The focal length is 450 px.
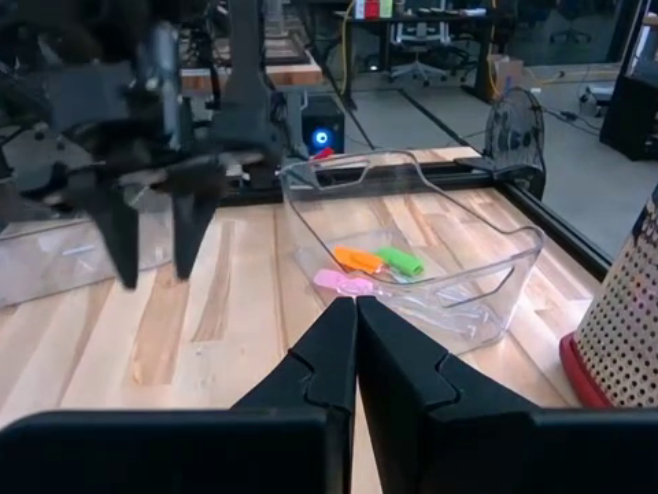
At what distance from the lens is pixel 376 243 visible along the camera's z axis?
563 mm

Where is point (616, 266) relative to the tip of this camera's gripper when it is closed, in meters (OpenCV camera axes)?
(0.196, -0.004, 0.210)

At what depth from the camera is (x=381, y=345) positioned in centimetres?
7.9

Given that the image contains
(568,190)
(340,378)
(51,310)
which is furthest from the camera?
(568,190)

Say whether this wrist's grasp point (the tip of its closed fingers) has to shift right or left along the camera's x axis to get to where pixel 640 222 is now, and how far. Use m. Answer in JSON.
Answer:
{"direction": "right", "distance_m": 0.199}

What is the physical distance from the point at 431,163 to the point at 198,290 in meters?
0.438

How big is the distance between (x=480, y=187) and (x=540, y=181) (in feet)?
0.288

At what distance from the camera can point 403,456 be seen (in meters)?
0.068

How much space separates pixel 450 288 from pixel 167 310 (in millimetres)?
296

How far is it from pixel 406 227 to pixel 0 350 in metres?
0.467

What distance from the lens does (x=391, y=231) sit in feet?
1.927

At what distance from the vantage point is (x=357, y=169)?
23.16 inches

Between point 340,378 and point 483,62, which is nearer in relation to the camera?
point 340,378

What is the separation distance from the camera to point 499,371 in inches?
14.94

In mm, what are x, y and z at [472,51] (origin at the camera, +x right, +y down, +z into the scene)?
(1467, -2000, 4552)

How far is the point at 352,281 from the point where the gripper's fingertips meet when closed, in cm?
37.6

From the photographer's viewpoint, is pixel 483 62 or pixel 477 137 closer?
pixel 477 137

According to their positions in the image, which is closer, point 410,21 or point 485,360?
point 485,360

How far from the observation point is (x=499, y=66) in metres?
4.049

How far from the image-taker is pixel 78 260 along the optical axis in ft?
1.553

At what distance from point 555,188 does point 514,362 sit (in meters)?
2.580

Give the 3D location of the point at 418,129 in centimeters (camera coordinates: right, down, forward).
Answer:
(69.7, -91.1, 346.9)

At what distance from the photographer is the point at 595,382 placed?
336 mm

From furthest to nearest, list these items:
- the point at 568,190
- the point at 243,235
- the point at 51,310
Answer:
the point at 568,190 > the point at 243,235 > the point at 51,310

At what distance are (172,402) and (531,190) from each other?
1.911 feet

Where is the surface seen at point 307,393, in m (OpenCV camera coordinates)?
(-0.003, 0.020, 0.062)

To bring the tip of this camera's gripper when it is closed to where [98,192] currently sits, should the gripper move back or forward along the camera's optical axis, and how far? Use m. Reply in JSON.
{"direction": "forward", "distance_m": 0.182}
